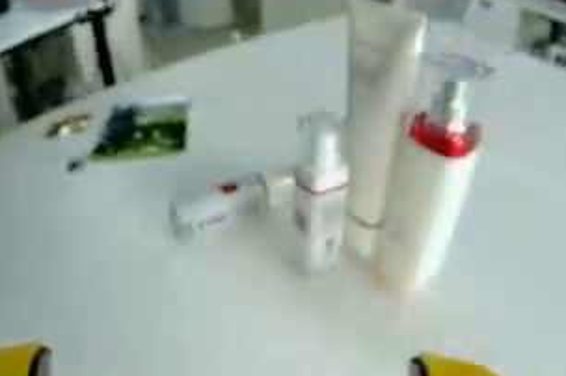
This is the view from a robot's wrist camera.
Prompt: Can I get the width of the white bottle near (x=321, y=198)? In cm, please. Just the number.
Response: 3.3

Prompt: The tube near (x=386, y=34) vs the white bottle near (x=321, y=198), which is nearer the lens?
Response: tube

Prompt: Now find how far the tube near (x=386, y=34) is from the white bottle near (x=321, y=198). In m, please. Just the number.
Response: 0.108

